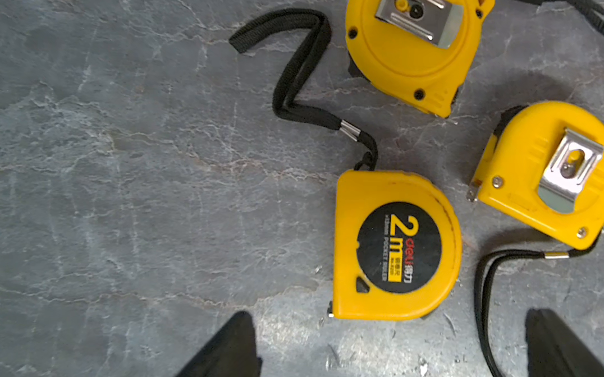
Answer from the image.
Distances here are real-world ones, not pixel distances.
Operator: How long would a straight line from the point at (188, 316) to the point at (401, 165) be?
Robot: About 12.0cm, straight-line.
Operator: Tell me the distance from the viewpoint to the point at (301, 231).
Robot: It's about 19.0cm away.
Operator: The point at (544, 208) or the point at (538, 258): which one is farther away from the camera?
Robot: That's the point at (538, 258).
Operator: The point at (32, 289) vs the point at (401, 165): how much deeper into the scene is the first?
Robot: About 3.8cm.
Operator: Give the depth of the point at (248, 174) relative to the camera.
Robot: Looks like 19.1cm.
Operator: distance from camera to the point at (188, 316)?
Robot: That's 20.4cm.
